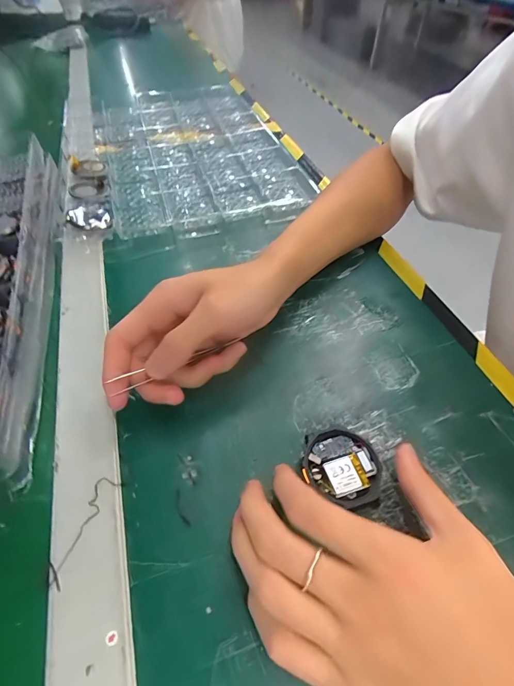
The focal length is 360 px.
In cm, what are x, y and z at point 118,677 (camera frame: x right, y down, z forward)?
(-6.6, 15.9, 16.9)

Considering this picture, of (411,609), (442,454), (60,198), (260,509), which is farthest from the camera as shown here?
(60,198)

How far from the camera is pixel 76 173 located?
1.513 feet

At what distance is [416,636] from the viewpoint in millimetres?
141

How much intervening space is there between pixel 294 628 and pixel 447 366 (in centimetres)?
22.1

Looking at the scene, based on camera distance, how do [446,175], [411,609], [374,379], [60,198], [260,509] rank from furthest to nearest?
1. [60,198]
2. [446,175]
3. [374,379]
4. [260,509]
5. [411,609]

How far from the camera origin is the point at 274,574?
16.4 centimetres

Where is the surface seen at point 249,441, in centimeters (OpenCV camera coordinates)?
(-0.5, 6.8, 24.7)

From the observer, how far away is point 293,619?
15.6 cm

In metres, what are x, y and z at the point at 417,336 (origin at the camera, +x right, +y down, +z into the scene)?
(0.140, -0.006, 0.310)

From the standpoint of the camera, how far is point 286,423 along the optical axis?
25.5cm

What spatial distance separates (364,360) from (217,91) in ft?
1.944

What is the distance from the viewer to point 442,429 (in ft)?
0.824

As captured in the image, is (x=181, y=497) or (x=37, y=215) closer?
(x=181, y=497)

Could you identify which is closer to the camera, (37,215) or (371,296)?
(371,296)

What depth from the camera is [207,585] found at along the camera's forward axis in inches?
7.65

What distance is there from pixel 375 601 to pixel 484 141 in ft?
1.085

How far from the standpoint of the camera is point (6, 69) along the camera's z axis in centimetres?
127.3

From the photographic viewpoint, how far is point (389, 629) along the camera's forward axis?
145 millimetres

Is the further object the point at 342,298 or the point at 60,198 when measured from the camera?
the point at 60,198

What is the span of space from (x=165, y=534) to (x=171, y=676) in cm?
6.2

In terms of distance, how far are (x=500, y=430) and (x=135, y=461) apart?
0.253m

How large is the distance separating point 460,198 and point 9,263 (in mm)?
399
